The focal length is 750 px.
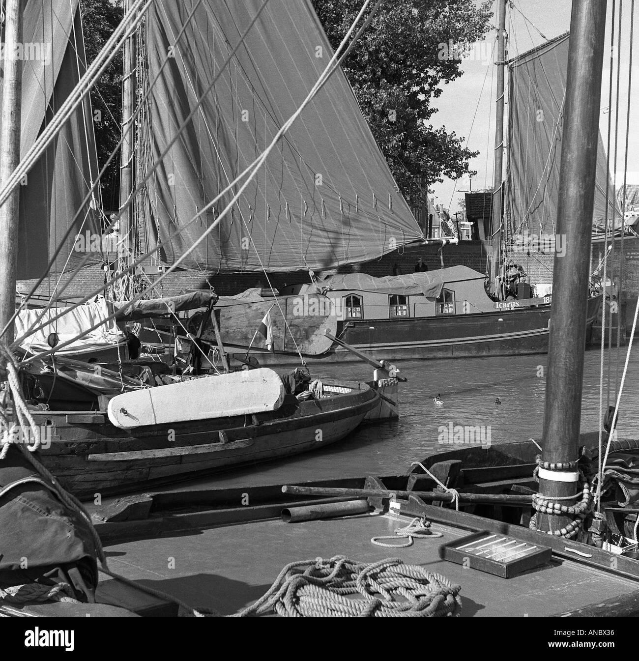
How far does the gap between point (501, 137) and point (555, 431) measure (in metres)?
25.2

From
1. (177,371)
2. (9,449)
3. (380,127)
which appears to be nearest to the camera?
(9,449)

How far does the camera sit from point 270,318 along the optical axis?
70.7 ft

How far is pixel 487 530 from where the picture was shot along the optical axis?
498 cm

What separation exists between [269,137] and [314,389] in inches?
343

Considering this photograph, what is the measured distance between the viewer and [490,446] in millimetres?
7676

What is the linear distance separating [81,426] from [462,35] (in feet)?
84.6

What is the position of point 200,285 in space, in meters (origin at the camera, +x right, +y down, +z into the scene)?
(-4.43, -1.68, 27.86)

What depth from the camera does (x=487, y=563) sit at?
4375 mm

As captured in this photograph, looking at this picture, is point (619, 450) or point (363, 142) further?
point (363, 142)

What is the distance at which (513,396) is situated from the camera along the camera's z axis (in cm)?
1806

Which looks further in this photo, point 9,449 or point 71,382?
point 71,382

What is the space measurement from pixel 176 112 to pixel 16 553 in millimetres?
16833

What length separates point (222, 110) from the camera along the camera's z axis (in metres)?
19.1

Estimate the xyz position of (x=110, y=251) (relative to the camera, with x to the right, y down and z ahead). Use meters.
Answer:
(-5.54, -2.10, 19.92)

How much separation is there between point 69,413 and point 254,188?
10988 mm

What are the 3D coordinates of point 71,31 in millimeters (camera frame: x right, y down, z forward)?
(-5256, -6345, 15898)

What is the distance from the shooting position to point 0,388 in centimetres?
342

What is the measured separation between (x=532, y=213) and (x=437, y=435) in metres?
17.7

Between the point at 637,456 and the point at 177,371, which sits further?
the point at 177,371

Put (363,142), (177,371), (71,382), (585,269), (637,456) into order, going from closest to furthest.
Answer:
1. (585,269)
2. (637,456)
3. (71,382)
4. (177,371)
5. (363,142)

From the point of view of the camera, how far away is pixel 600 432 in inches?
198

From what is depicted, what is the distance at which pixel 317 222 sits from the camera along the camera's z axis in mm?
20359
